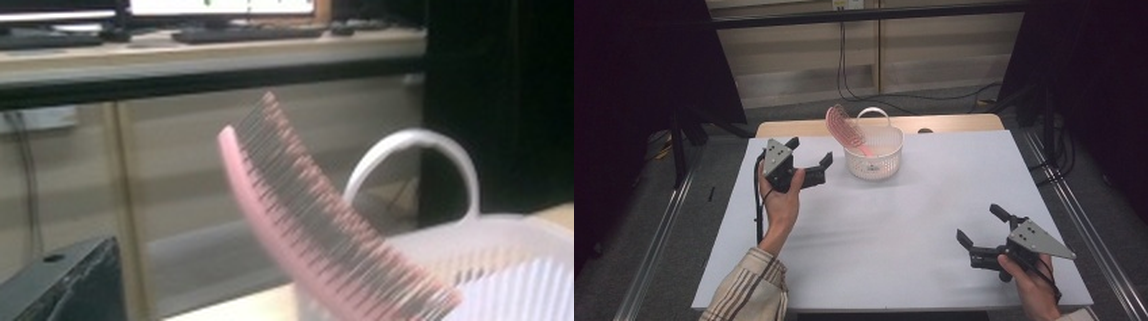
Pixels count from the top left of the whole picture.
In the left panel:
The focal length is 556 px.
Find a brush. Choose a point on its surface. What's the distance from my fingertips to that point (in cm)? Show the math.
Where the fingertips would meet: pixel (376, 258), depth ≈ 11.4 cm
Brush: pixel (338, 228), depth ≈ 20.2 cm
Forward = object depth - fingertip depth = 20.2 - 11.4 = 8.8 cm
Right of the fingertips ≈ -0.7 cm
Down from the fingertips ≈ -0.5 cm
Straight-line distance = sqrt(forward^2 + right^2 + down^2) = sqrt(8.8^2 + (-0.7)^2 + (-0.5)^2) = 8.8 cm
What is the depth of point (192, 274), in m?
1.608
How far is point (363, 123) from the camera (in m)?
1.761
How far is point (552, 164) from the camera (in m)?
1.564
